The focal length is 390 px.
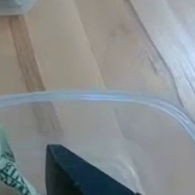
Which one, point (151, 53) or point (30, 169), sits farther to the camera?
point (151, 53)

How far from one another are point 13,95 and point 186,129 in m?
0.12

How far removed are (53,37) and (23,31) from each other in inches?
0.86

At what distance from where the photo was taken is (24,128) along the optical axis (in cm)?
22.4

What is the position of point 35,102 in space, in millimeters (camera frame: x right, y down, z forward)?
(-37, 3, 237)

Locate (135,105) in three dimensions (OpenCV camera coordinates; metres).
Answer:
(0.023, 0.005, 0.272)

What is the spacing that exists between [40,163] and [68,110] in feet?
0.14

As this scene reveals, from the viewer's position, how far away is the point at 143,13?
0.33 metres

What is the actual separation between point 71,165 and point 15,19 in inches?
7.68

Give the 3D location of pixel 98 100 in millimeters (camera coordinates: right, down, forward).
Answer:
(-1, 2, 260)

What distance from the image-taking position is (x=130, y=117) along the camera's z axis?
0.26 metres

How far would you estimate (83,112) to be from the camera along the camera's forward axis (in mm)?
250

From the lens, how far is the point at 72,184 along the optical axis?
8.5cm

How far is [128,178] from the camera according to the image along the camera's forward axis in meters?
0.24

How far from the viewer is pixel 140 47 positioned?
306 millimetres

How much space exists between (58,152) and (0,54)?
15.9 centimetres

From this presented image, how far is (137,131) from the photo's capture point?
26.0cm

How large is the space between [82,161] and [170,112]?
0.19 m

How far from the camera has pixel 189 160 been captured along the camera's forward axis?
10.40 inches
